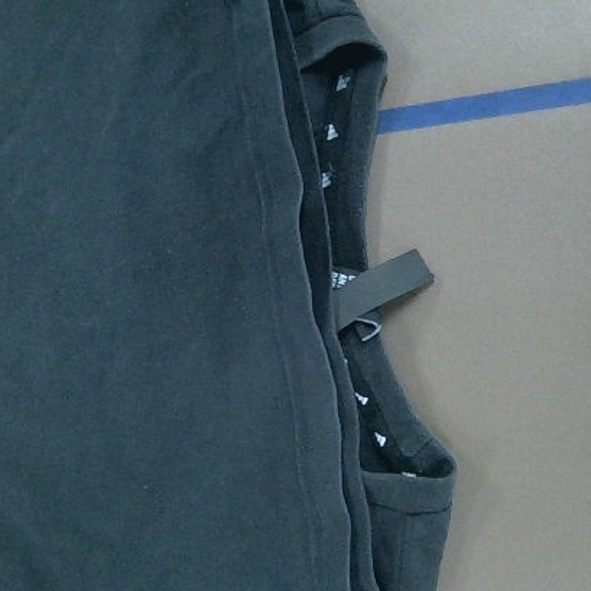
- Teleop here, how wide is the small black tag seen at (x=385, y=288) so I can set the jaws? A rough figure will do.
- About 17 mm
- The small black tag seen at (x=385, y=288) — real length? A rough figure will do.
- About 43 mm
